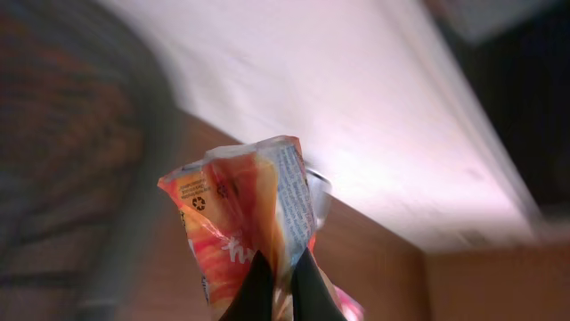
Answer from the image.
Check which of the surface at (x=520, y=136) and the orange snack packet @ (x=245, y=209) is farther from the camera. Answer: The surface at (x=520, y=136)
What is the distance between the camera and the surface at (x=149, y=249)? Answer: 415 mm
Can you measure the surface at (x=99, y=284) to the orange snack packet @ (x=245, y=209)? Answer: 381 mm
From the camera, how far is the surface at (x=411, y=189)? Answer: 720 mm
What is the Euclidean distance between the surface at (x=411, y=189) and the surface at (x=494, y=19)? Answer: 458 mm
